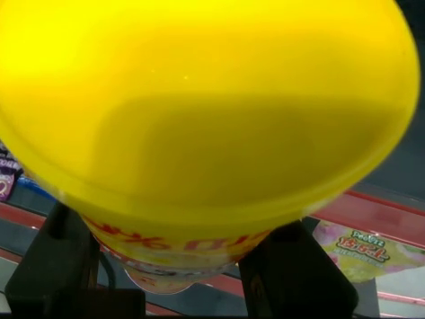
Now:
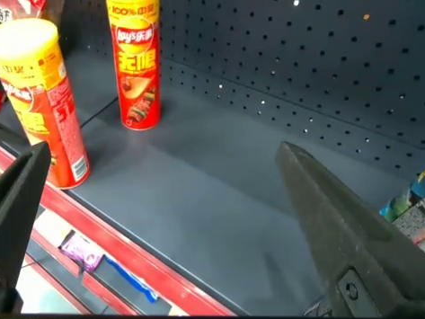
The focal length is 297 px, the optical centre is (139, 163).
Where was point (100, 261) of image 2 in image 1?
[12, 186]
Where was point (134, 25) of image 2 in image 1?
out of view
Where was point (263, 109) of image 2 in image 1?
out of view
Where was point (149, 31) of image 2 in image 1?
out of view
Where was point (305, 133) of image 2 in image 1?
out of view
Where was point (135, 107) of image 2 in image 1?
out of view
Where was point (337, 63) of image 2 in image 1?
out of view
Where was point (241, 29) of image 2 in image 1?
out of view
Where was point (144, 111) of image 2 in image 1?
out of view
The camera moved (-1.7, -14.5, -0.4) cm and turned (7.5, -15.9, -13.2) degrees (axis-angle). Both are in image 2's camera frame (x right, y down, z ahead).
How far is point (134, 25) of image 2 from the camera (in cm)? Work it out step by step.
Match in image 1: out of view, so can't triangulate
Depth by eye ≈ 35.4 cm
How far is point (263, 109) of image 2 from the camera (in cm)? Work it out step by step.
Match in image 1: out of view, so can't triangulate
Depth by eye ≈ 47.1 cm
